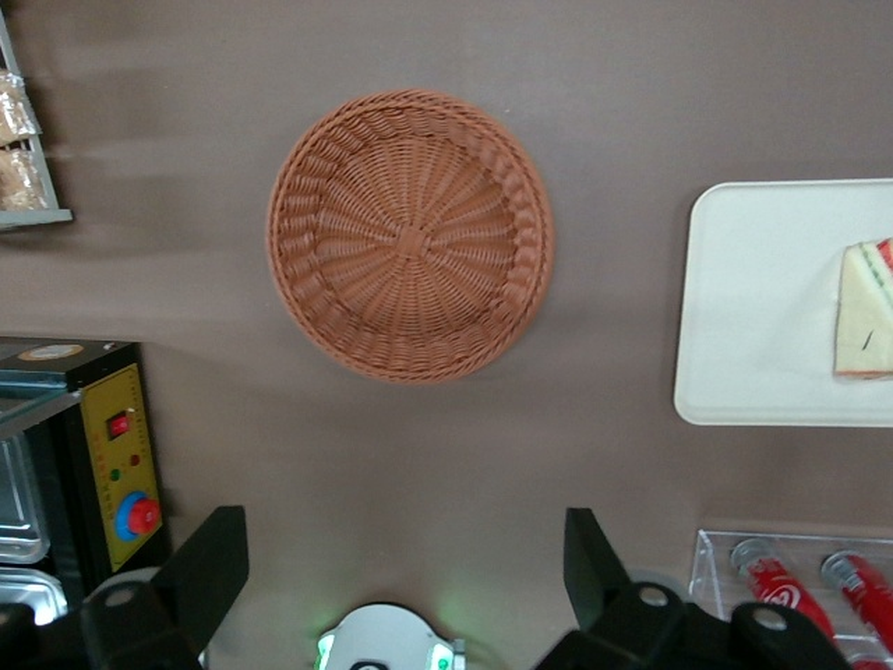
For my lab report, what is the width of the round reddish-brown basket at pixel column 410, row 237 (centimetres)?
28.9 cm.
